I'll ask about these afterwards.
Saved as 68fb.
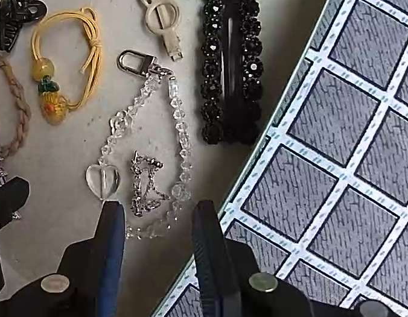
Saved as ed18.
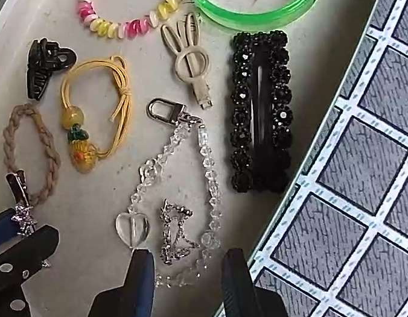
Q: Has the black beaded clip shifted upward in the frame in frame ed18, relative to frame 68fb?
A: No
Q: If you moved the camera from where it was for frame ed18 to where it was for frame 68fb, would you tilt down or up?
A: Down
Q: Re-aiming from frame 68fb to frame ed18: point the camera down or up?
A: Up
